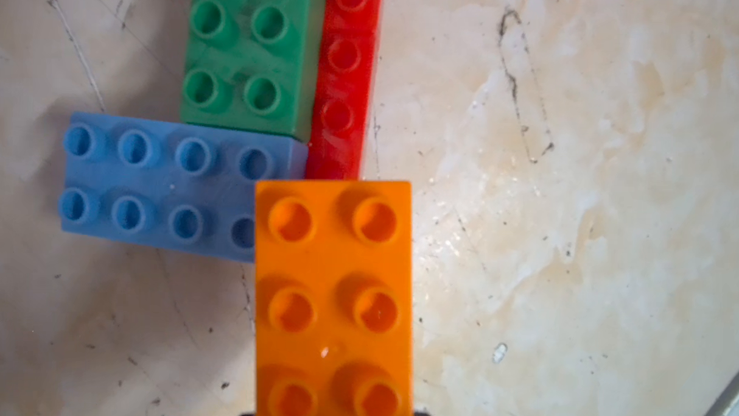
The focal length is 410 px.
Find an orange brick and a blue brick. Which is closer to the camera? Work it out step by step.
Orange brick: pixel (335, 401), depth ≈ 8.1 cm
Blue brick: pixel (161, 183), depth ≈ 10.7 cm
Depths: 8.1 < 10.7
Closer to the camera: orange brick
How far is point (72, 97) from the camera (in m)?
0.127
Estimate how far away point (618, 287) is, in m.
0.179
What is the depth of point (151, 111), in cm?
13.3
